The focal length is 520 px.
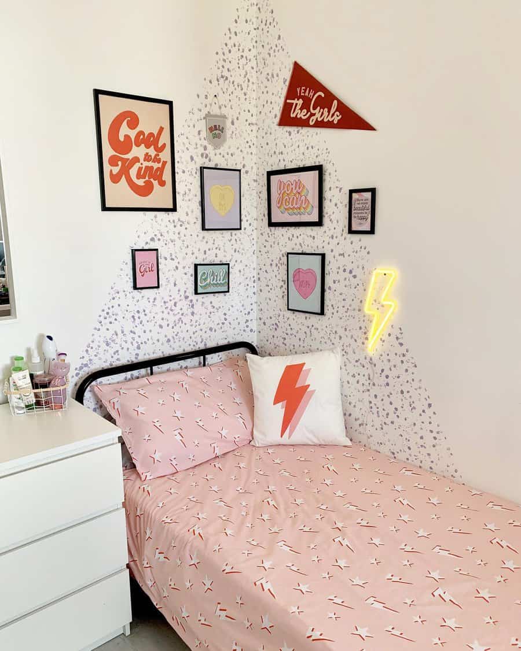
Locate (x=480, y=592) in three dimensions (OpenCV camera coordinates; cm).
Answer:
(62, 75, 147)

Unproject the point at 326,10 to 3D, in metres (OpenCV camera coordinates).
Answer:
(0.29, -1.38, 2.30)

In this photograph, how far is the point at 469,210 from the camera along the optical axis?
1928 millimetres

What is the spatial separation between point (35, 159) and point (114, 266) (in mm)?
526

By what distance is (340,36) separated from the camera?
2258 millimetres

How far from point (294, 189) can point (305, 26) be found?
721 mm

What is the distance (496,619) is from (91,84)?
91.5 inches

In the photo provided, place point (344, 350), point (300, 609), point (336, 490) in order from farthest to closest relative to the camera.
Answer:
1. point (344, 350)
2. point (336, 490)
3. point (300, 609)

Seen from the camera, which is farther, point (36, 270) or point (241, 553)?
point (36, 270)

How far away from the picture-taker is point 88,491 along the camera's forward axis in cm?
180

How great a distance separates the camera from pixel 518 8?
1710 mm

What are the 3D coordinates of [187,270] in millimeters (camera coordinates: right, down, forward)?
(-360, -272, 2582)

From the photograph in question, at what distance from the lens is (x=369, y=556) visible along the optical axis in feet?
5.34

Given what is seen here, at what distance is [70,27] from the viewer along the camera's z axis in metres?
2.06

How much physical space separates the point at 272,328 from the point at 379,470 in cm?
99

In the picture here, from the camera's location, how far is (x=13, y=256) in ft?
6.64

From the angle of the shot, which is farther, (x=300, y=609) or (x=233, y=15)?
(x=233, y=15)

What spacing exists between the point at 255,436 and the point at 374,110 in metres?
1.51

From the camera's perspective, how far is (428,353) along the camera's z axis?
6.97ft

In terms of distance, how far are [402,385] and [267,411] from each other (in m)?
0.61

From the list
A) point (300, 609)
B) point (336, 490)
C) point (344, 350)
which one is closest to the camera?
point (300, 609)

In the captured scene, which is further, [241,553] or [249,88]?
[249,88]

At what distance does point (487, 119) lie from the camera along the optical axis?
1.84m
